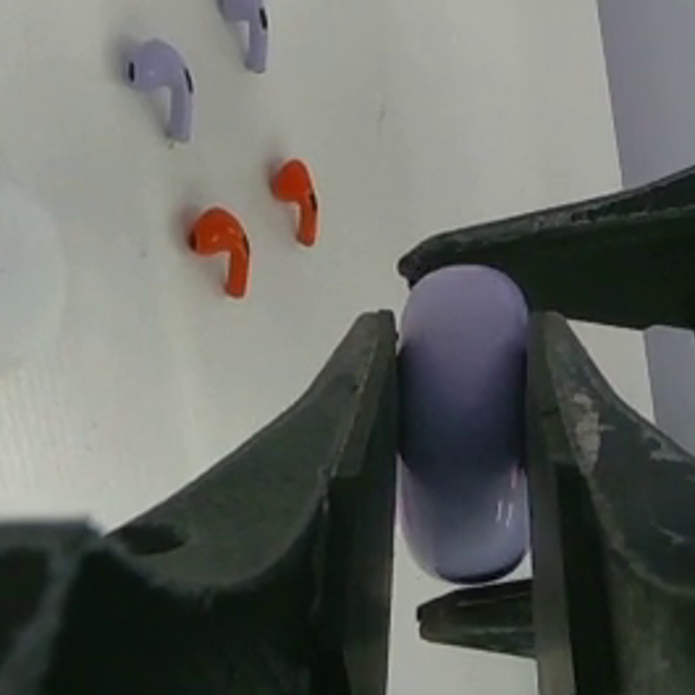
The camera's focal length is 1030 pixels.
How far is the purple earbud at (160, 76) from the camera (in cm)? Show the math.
Physical size ≈ 2.5 cm
Opposite edges: (139, 48), (190, 115)
Size in the image = sqrt((190 - 139)^2 + (115 - 48)^2) = 84 px
Depth = focal length * physical size / size in the image = 1030 * 2.5 / 84 = 30.7 cm
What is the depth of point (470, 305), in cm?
15.2
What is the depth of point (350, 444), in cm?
9.5
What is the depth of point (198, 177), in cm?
32.5
